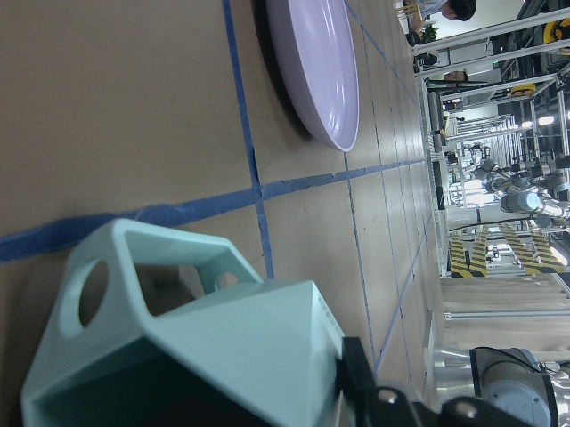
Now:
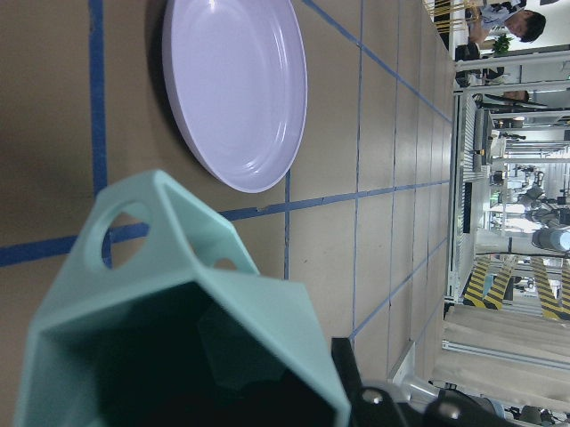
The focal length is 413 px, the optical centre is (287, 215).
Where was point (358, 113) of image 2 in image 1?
[370, 90]
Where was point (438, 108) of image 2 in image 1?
[409, 89]
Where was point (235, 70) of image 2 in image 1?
[308, 40]
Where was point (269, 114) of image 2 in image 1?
[331, 83]
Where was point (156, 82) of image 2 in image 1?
[267, 47]
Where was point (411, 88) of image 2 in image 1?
[393, 69]
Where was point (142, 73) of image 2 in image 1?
[259, 38]
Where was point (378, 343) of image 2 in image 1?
[412, 313]
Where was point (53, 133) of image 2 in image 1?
[221, 91]
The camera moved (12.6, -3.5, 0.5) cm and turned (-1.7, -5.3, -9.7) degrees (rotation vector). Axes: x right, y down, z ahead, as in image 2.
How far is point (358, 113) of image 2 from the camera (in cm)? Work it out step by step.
Match in image 1: (370, 90)
Lens distortion: small
Corrected for the turn = (370, 90) rotated by (1.7, 5.3, 9.7) degrees = (433, 93)
Shift in x = 433 - 358 = 75 px
Pixels from centre = 433 - 287 = 146 px
Depth = (focal length * move right - pixels from centre * move ahead) / shift = (413 * 12.6 - 146 * 0.5) / 75 = (5203.8 - 73) / 75 = 5130.8 / 75 = 68.4 cm
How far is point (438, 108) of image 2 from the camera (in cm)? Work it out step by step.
Match in image 1: (409, 89)
Lens distortion: small
Corrected for the turn = (409, 89) rotated by (1.7, 5.3, 9.7) degrees = (475, 98)
Shift in x = 475 - 438 = 37 px
Pixels from centre = 475 - 287 = 188 px
Depth = (focal length * move right - pixels from centre * move ahead) / shift = (413 * 12.6 - 188 * 0.5) / 37 = (5203.8 - 94) / 37 = 5109.8 / 37 = 138.1 cm
